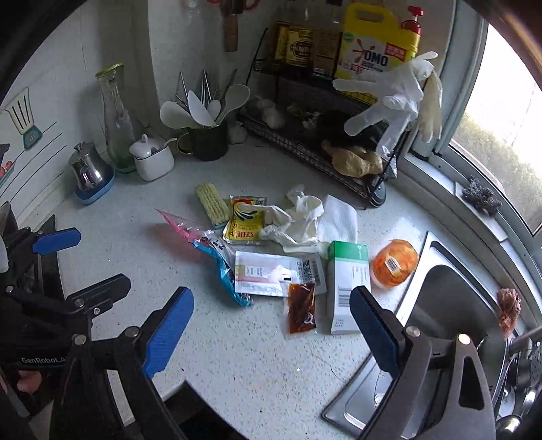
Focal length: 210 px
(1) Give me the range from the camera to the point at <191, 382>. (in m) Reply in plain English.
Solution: Roughly 0.196 m.
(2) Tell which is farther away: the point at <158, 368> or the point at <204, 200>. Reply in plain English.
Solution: Probably the point at <204, 200>.
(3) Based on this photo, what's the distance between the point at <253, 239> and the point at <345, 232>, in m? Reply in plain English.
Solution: Roughly 0.155 m.
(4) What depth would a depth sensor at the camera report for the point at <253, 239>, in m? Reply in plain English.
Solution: It's 0.322 m away.
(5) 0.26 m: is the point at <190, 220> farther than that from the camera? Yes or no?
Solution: Yes
